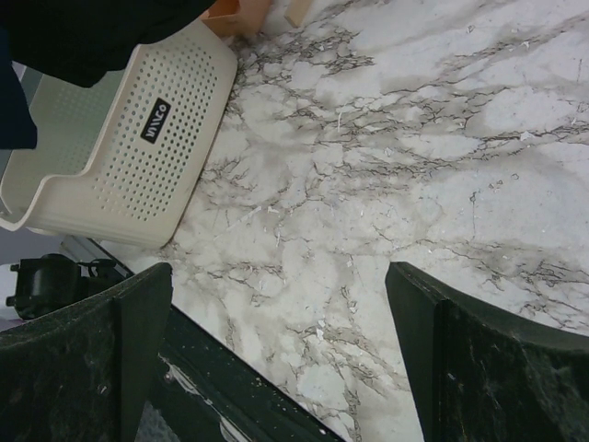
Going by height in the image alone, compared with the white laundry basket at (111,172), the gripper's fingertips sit lower.
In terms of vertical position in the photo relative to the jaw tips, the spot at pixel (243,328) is further down.
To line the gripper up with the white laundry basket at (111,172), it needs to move 21.6 centimeters to the left.
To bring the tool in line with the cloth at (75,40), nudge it left.
